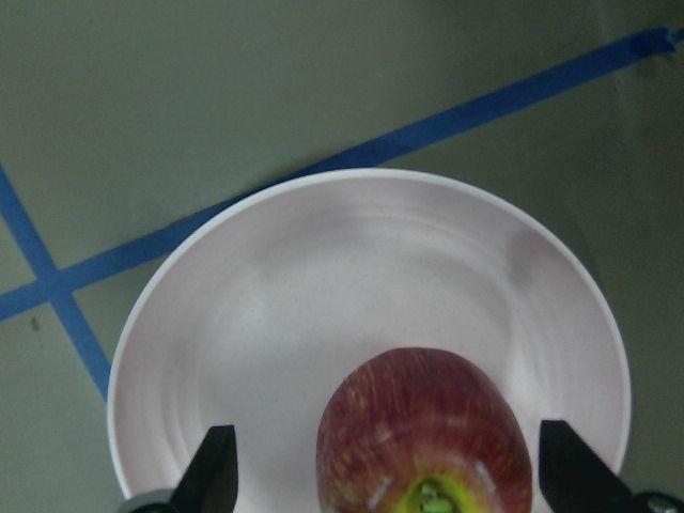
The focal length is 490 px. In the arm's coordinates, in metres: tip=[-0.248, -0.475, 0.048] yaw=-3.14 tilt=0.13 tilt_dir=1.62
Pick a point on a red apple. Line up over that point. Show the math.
Red apple: pixel (419, 432)
Going straight down, the gripper lands at: (383, 435)
Offset right in the picture ≈ 0.009 m
Offset up in the picture ≈ 0.010 m
Picture right, in the arm's axes = (cos(yaw), sin(yaw)) = (cos(-3.14), sin(-3.14)) = (-1.000, -0.002)
Picture up, in the arm's axes = (-sin(yaw), cos(yaw)) = (0.002, -1.000)
Move = offset right * picture right + offset up * picture up = 0.009 * (-1.000, -0.002) + 0.010 * (0.002, -1.000) = (-0.009, -0.010) m
New position = tip + move = (-0.248, -0.475) + (-0.009, -0.010) = (-0.257, -0.485) m
Distance to move = sqrt((-0.009)^2 + (-0.010)^2) = 0.013 m
Already lined up (within 0.02 m)? 0.013 < 0.02, so yes
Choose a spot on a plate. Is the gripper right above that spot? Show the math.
Plate: pixel (336, 267)
Going straight down, the gripper lands at: (383, 435)
Offset right in the picture ≈ -0.016 m
Offset up in the picture ≈ 0.045 m
Picture right, in the arm's axes = (cos(yaw), sin(yaw)) = (cos(-3.14), sin(-3.14)) = (-1.000, -0.002)
Picture up, in the arm's axes = (-sin(yaw), cos(yaw)) = (0.002, -1.000)
Move = offset right * picture right + offset up * picture up = -0.016 * (-1.000, -0.002) + 0.045 * (0.002, -1.000) = (0.016, -0.045) m
New position = tip + move = (-0.248, -0.475) + (0.016, -0.045) = (-0.232, -0.520) m
Distance to move = sqrt(0.016^2 + (-0.045)^2) = 0.048 m
Lined up (within 0.02 m)? 0.048 >= 0.02, so no
